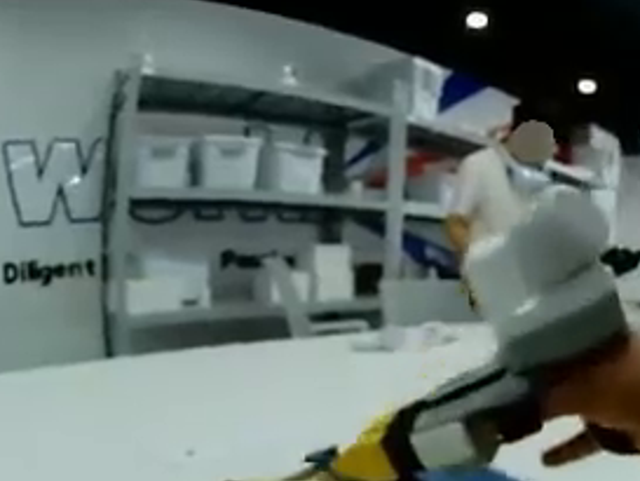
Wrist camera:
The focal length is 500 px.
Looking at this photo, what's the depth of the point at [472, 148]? ~344 cm.
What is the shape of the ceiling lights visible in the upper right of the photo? Round or oval
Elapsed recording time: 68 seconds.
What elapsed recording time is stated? The stated elapsed recording time is 68 seconds.
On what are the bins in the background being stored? Metal shelving
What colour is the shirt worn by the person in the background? The person's shirt is white.
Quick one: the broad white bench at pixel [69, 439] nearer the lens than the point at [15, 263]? Yep.
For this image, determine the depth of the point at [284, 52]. ~317 cm.
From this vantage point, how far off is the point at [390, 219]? ~278 cm.
